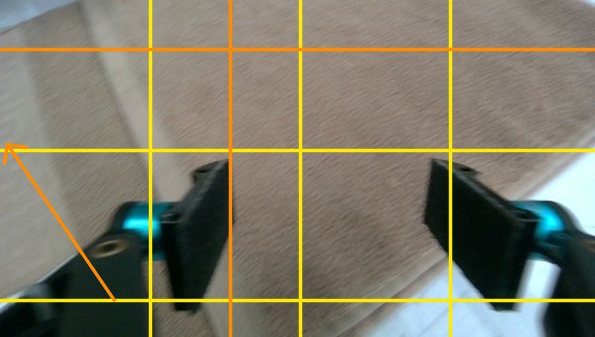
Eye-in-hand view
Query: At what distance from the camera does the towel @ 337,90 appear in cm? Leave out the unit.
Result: 20.2
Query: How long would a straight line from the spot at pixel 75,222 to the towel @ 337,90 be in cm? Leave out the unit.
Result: 17.3
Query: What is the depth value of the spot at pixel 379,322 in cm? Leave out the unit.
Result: 13.3
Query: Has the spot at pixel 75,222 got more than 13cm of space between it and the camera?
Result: Yes
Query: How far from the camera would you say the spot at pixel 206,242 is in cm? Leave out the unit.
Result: 8.0
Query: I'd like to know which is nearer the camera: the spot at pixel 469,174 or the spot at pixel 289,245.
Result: spot at pixel 469,174
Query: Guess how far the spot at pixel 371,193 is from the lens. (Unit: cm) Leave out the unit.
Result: 16.4
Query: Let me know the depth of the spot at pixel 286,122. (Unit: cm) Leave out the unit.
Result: 19.1
